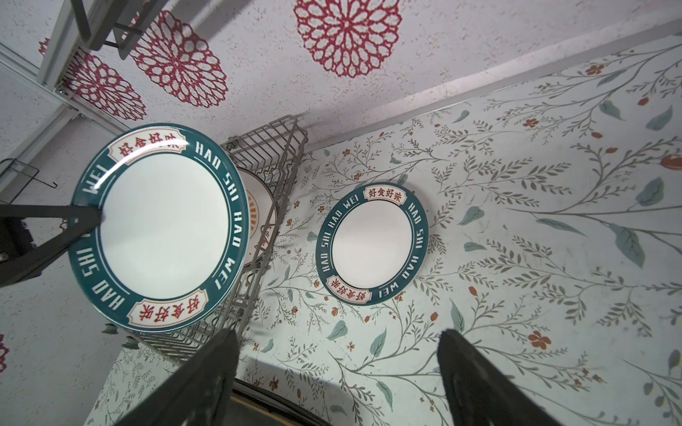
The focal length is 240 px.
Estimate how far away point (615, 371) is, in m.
0.188
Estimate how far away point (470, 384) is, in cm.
7.4
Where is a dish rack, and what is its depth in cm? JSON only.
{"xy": [266, 151], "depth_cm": 65.4}
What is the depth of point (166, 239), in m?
0.236
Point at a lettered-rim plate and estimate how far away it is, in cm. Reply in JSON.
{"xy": [370, 192], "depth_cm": 39.4}
